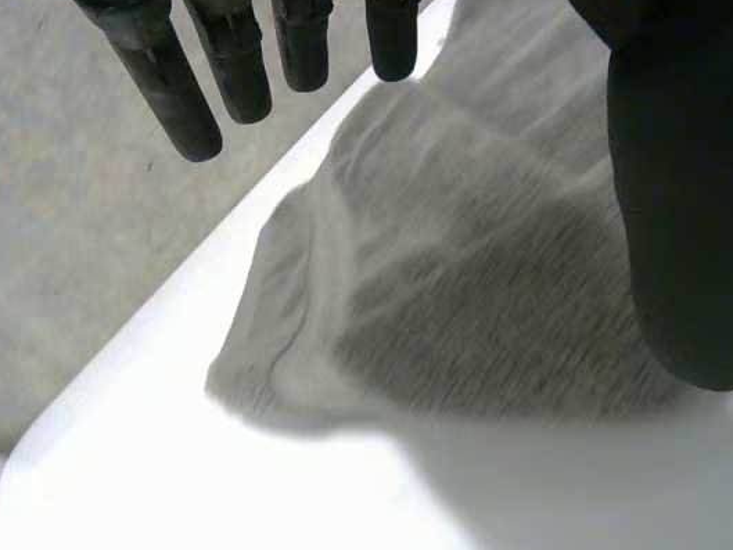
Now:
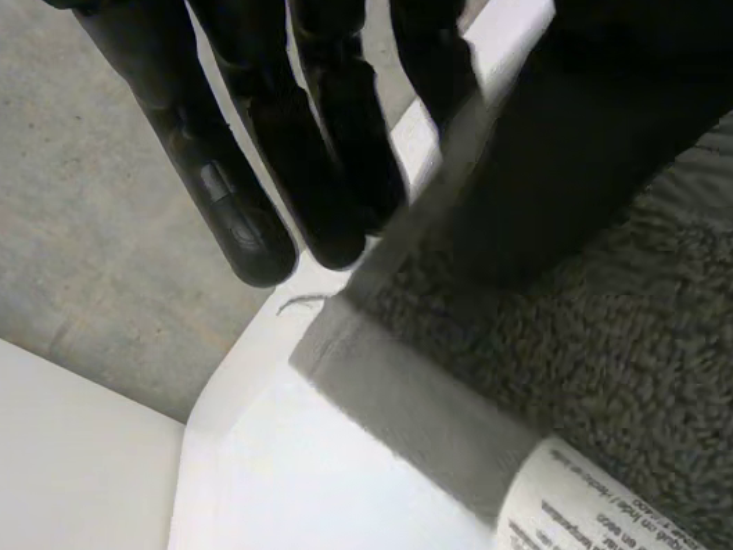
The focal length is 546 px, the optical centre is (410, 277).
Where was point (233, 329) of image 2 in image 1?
[63, 376]
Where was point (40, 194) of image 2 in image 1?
out of view
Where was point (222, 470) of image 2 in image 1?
[27, 496]
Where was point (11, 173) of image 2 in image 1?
out of view
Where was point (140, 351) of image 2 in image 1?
out of view
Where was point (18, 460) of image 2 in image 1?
out of view
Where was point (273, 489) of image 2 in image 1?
[58, 509]
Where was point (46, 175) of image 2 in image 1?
out of view
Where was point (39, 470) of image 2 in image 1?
out of view
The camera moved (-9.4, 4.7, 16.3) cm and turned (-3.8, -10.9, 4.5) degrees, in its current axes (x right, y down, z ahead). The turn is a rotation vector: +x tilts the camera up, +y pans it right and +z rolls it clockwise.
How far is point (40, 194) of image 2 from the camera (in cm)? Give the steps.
Match in image 1: out of view, so can't triangulate
Estimated depth: about 45.6 cm
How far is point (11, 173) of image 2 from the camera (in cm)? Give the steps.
Match in image 1: out of view, so can't triangulate
Estimated depth: about 44.5 cm
